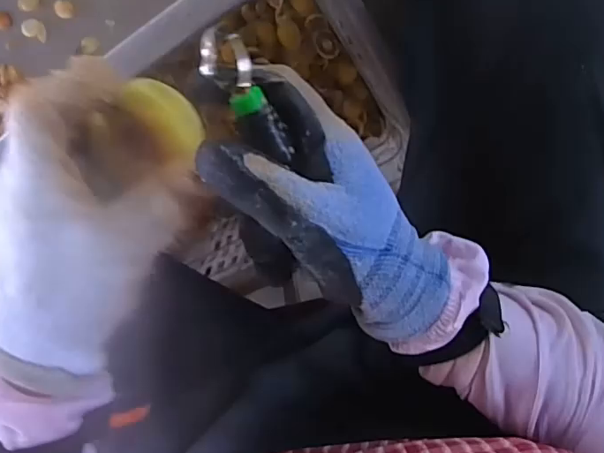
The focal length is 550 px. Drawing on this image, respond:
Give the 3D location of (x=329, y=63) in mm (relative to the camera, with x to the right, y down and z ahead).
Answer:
(41, -213, 710)

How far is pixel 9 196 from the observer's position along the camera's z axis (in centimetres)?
21.5

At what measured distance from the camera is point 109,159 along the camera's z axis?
25.8 cm

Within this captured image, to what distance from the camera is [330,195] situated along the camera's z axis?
238 millimetres

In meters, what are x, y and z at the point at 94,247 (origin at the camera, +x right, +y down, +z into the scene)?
(-0.090, 0.010, 0.228)

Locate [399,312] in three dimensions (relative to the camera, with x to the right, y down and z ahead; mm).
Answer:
(49, 42, 264)

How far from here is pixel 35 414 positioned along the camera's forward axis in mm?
233

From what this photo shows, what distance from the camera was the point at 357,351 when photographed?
37.8 centimetres

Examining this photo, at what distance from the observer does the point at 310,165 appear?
25.4 centimetres

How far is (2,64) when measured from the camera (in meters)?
0.332

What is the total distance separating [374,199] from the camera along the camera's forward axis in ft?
0.832

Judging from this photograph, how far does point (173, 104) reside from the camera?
9.59 inches
